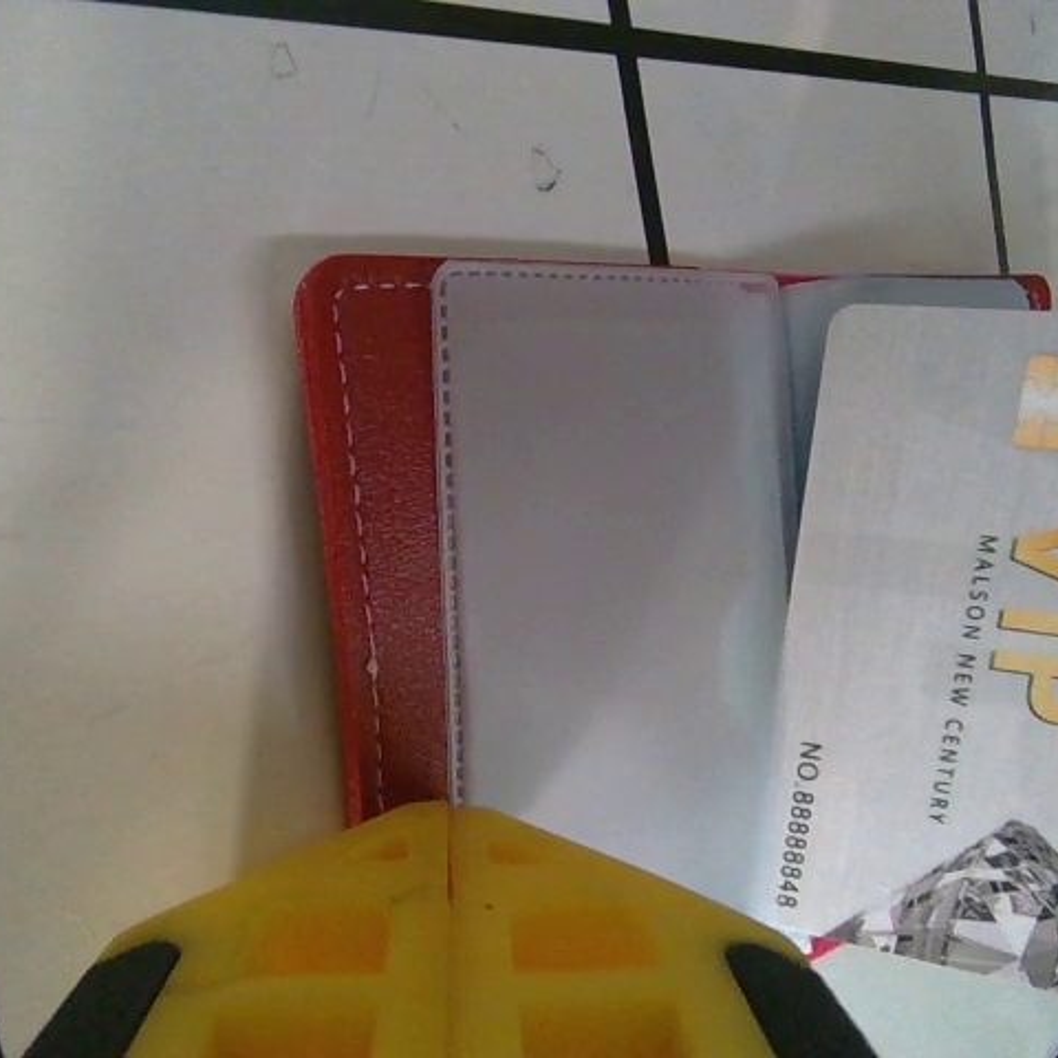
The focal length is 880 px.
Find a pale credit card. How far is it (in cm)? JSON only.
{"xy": [951, 814], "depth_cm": 11.1}
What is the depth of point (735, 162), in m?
0.128
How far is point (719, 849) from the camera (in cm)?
11.4
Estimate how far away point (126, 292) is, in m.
0.081
